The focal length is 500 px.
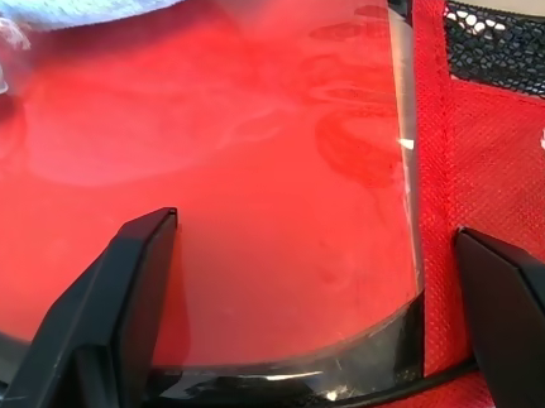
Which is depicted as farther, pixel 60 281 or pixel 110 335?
pixel 60 281

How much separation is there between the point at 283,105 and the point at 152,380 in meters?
0.081

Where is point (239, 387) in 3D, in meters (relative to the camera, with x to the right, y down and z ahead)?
(-0.007, 0.039, 0.105)

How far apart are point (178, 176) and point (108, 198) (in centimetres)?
1.9

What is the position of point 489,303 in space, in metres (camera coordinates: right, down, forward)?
(0.045, 0.021, 0.102)

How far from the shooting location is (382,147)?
136mm

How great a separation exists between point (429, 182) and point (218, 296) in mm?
60

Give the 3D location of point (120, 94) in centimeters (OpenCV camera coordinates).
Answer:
(-4.3, -3.1, 14.2)

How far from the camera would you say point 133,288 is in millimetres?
87

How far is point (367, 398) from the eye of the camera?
10.4cm

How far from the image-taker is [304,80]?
5.79 inches

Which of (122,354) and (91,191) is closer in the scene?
(122,354)

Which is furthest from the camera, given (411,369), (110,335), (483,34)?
(483,34)

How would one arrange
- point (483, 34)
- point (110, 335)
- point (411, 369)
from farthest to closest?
point (483, 34) → point (411, 369) → point (110, 335)

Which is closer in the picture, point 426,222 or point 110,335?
point 110,335

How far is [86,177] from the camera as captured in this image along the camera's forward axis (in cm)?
12.9

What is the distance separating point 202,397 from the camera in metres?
0.103

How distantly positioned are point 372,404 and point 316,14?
116 mm

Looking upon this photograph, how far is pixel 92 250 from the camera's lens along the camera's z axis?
0.119 m

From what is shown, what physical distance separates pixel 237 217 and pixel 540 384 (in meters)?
0.074

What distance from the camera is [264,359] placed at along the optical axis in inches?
4.27

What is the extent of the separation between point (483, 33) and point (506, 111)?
0.037 m

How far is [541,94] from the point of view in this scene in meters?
0.149
